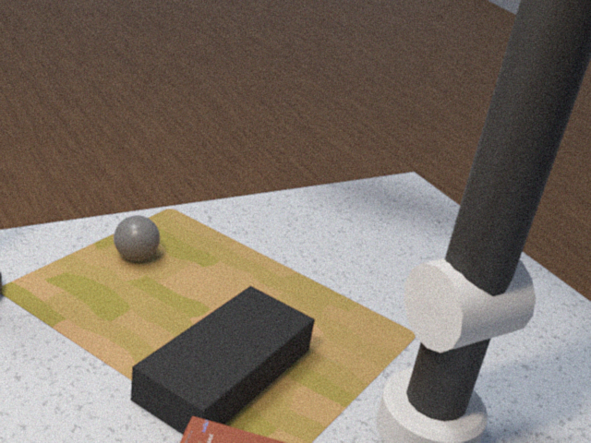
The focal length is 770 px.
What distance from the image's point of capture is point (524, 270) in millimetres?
511

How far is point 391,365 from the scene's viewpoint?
2.116ft

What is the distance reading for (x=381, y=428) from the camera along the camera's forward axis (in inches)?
22.21

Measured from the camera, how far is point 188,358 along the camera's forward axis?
562mm

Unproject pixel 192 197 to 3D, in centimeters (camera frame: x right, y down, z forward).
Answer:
(-28.8, -6.9, 214.4)

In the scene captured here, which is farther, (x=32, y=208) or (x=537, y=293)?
(x=32, y=208)

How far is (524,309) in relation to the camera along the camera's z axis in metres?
0.507

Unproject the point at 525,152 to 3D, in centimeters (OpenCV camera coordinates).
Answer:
(13.2, -4.0, 44.0)

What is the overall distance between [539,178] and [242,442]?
0.767ft

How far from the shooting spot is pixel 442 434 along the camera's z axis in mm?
534

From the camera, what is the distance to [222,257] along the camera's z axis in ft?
2.458

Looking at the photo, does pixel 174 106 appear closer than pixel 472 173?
No

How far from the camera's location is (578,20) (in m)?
0.402

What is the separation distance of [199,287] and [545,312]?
33.7cm

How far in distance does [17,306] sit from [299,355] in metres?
0.240

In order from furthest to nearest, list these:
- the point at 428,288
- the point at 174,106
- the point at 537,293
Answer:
1. the point at 174,106
2. the point at 537,293
3. the point at 428,288

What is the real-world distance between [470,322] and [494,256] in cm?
4.5
